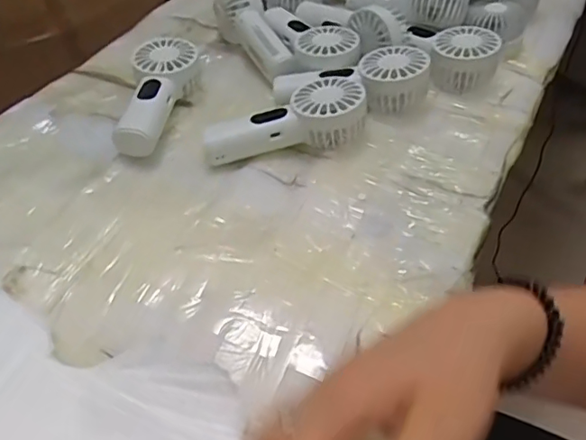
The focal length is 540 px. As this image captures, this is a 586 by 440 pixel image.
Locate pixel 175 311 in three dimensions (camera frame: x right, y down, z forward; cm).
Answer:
(-7.7, 6.0, 35.7)

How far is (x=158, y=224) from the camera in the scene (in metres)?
0.411

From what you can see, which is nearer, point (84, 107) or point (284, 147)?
point (284, 147)

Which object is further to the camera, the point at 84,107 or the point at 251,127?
the point at 84,107

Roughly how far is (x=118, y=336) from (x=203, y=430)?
0.087 metres

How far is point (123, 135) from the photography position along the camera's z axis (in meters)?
0.444

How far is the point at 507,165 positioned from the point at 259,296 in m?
0.252

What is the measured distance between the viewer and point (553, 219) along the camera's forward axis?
4.645ft

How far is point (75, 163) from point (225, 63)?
190 mm

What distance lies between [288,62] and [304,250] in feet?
0.666

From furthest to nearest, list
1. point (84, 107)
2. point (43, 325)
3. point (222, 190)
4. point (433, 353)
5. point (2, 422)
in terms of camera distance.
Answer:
1. point (84, 107)
2. point (222, 190)
3. point (43, 325)
4. point (2, 422)
5. point (433, 353)

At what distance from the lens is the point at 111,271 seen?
384mm

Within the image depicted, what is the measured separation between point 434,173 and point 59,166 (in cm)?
31.6

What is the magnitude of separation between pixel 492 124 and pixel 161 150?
29.4cm

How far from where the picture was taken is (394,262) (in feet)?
1.260

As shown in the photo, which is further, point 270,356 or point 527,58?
point 527,58

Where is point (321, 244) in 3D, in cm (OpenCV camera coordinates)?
(2.1, 1.8, 39.7)

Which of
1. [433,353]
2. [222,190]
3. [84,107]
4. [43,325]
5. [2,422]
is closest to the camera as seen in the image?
[433,353]

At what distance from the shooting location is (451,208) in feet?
1.374

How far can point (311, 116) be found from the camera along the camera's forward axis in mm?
434

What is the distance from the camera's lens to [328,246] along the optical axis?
1.294ft

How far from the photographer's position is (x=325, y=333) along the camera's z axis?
13.55 inches

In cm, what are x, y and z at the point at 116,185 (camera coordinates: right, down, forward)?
(-14.4, -2.8, 44.4)
